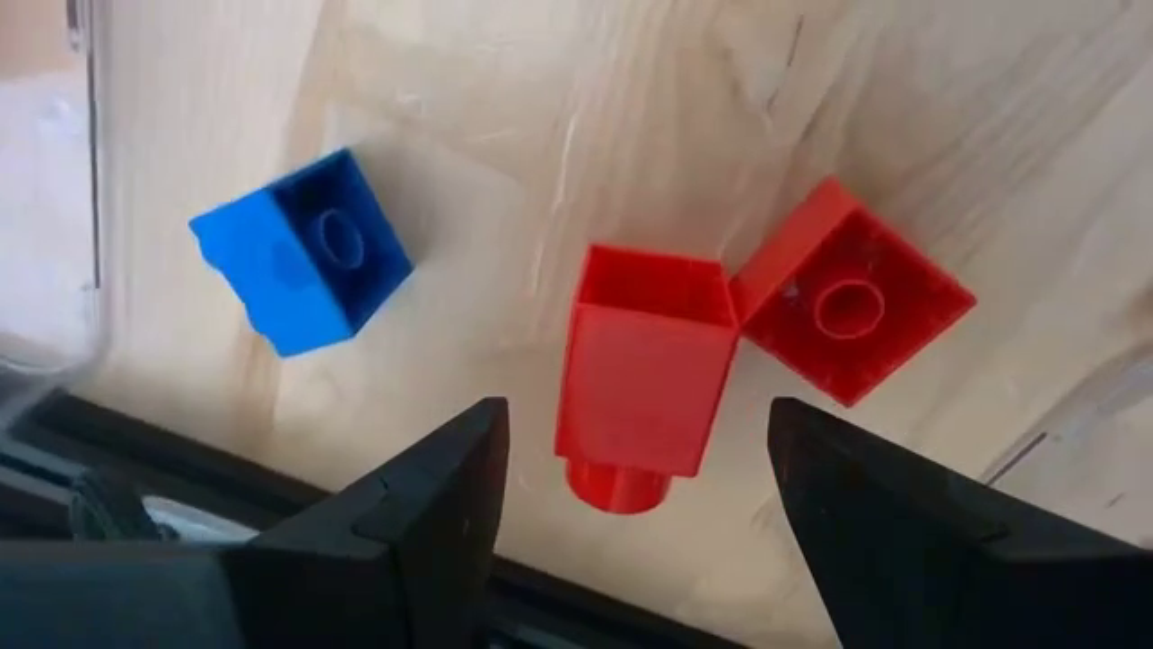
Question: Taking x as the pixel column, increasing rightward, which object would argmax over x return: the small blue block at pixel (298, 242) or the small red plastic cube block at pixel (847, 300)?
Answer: the small red plastic cube block

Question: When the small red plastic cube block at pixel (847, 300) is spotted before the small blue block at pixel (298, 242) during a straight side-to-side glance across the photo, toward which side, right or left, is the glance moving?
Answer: left

